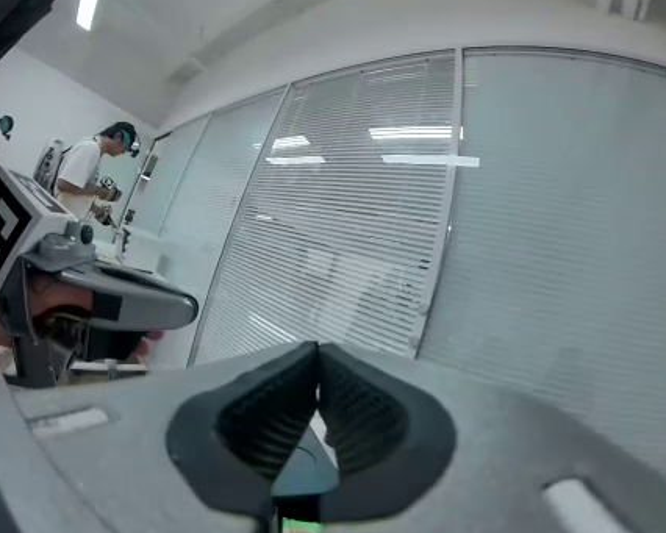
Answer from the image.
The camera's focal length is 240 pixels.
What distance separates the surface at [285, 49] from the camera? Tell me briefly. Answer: Roughly 1.40 metres.
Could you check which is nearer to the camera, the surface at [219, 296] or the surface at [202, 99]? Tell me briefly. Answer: The surface at [219, 296], I think.
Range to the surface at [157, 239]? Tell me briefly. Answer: 1.51 metres.
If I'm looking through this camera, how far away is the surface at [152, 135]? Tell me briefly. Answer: That's 2.81 metres.
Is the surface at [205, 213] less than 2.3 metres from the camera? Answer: yes
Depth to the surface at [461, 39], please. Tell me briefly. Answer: Maybe 0.72 metres.
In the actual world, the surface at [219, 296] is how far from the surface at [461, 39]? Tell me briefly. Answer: Best guess: 1.82 metres.
